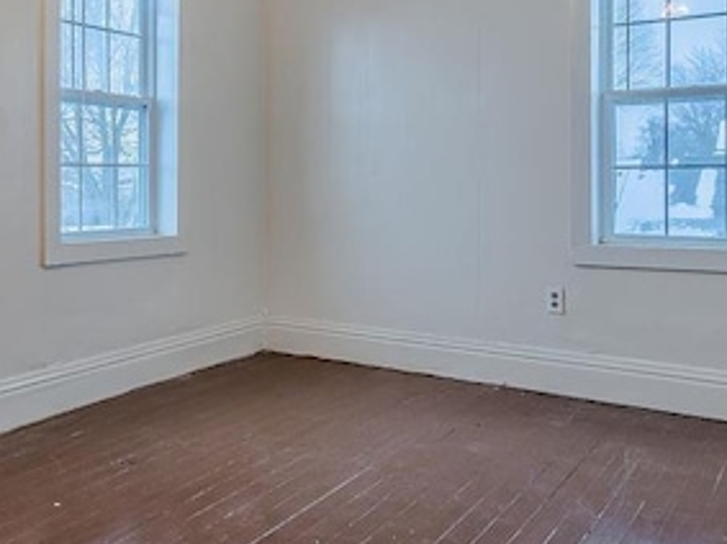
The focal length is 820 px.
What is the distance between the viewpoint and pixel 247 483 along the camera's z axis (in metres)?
2.95

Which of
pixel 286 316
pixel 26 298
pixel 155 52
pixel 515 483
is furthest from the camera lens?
pixel 286 316

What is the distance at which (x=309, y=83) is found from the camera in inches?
184

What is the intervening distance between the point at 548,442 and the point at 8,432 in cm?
220

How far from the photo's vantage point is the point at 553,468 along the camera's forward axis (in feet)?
10.2

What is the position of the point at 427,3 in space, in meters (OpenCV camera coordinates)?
(0.34, -1.42, 4.23)

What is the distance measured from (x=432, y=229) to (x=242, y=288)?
3.92 feet

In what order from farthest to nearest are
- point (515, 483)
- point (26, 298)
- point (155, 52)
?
point (155, 52), point (26, 298), point (515, 483)

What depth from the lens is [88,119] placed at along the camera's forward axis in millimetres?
3802

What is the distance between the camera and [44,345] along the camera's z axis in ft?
11.8

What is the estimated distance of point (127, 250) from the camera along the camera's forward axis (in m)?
3.96

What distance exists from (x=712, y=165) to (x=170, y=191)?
2607 millimetres

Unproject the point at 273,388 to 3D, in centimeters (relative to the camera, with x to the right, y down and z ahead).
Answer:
(-45, 57, 415)

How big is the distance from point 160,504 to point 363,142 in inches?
94.3

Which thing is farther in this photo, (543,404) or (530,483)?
(543,404)

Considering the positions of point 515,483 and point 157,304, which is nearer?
point 515,483

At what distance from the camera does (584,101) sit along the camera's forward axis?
3.83 meters

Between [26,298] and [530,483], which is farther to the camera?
[26,298]

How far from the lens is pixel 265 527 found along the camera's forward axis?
2607 millimetres

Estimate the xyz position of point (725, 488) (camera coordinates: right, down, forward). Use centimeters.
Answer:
(123, 73, 294)

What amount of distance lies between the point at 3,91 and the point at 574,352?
2816mm

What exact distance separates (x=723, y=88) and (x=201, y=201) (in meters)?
2.62

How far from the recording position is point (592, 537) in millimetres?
2571
